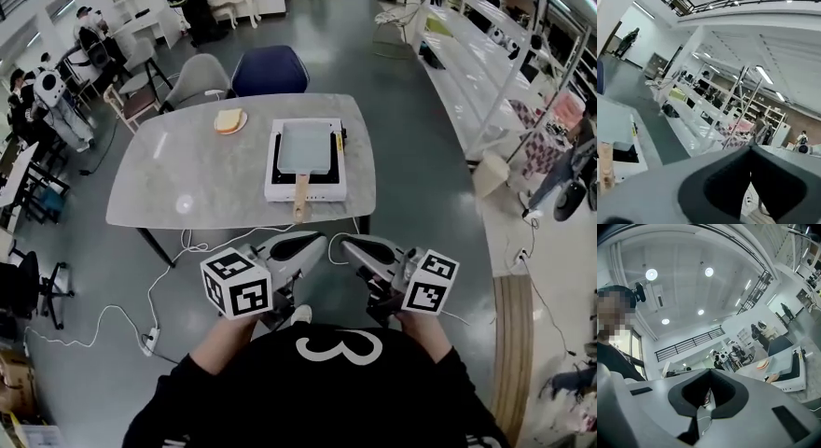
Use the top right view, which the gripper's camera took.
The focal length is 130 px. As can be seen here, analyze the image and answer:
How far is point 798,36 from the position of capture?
1245mm

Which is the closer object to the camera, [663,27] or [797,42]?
[797,42]

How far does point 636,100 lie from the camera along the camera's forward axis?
9.066ft

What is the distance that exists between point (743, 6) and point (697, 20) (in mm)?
1697

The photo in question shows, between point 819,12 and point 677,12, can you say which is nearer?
point 819,12

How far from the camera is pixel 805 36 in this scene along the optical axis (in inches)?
45.29

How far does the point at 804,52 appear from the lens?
5.455ft

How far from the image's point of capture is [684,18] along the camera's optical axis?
3.683 m

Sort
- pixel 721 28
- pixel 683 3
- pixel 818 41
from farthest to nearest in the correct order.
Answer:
1. pixel 683 3
2. pixel 721 28
3. pixel 818 41

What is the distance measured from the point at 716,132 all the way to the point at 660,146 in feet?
2.916

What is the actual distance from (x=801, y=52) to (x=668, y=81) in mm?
2917

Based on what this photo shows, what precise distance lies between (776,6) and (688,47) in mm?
2177

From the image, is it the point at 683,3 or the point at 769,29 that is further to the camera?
the point at 683,3

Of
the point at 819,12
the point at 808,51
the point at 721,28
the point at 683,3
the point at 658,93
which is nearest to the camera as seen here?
the point at 819,12

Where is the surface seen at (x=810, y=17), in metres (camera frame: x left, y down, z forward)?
(-1.221, -1.172, 0.942)

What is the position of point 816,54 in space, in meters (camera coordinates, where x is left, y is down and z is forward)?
(-1.810, -0.947, 1.479)

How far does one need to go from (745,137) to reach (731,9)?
264.6cm

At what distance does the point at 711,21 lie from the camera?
8.438 ft

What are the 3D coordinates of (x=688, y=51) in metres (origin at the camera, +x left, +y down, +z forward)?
(0.537, -1.403, 2.882)

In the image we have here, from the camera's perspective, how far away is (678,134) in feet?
7.935

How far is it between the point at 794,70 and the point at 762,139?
1.925m

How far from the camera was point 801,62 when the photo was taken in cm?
196.6

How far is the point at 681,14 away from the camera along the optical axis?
411.9 centimetres
